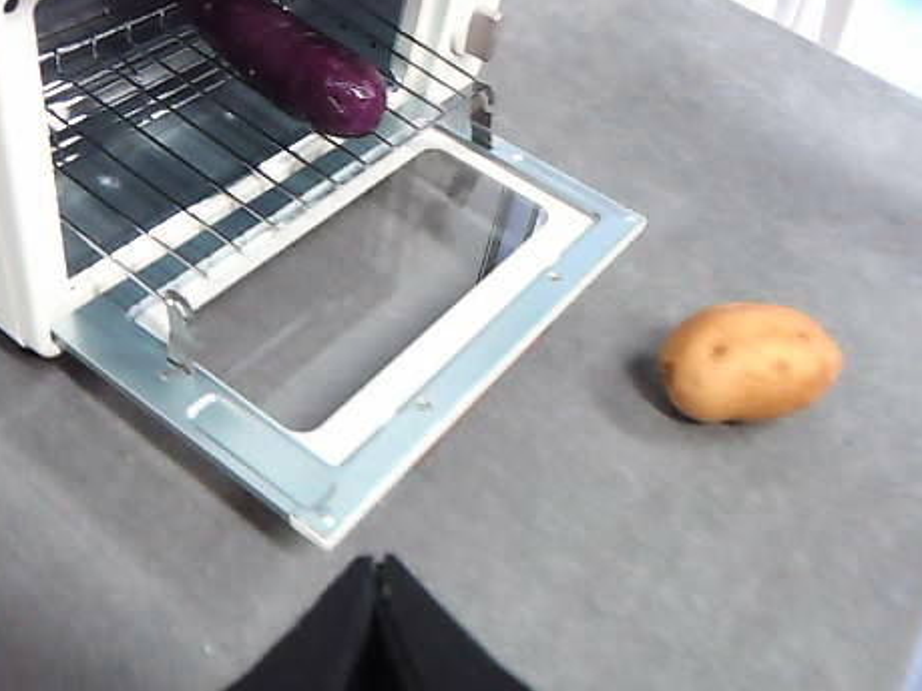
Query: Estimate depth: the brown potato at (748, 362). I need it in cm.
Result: 46.1 cm
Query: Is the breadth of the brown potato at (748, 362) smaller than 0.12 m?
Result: Yes
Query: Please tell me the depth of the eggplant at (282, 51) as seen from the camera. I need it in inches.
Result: 19.6 in
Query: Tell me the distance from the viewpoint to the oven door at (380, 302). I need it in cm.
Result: 51.3 cm
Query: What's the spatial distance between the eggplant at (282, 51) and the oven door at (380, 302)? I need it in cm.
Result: 14.6 cm
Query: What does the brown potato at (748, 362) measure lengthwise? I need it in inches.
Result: 3.7 in
